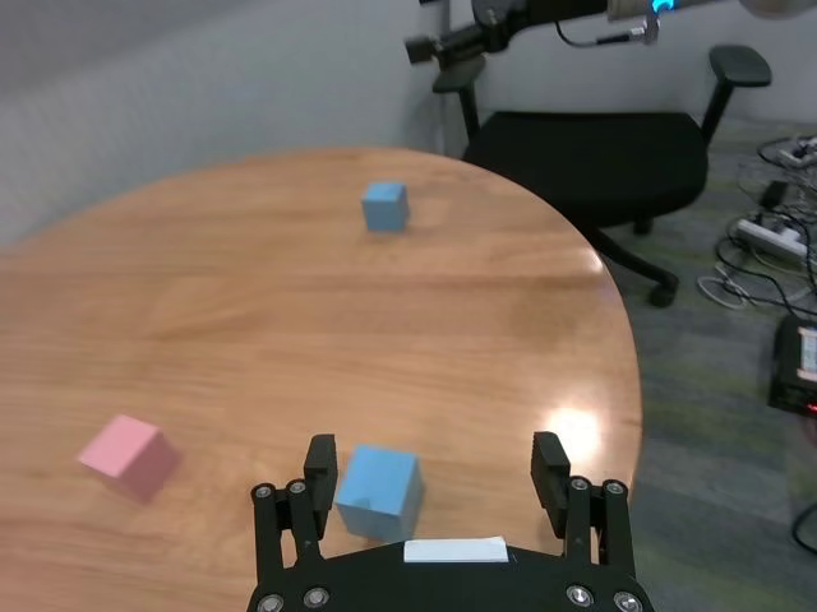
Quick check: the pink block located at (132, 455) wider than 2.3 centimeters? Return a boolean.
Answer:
True
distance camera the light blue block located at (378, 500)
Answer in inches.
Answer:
8.3 inches or so.
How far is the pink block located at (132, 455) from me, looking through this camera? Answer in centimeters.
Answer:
Roughly 24.8 centimeters from the viewpoint.
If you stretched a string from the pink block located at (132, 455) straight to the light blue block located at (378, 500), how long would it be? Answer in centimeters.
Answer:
Close to 13.1 centimeters.
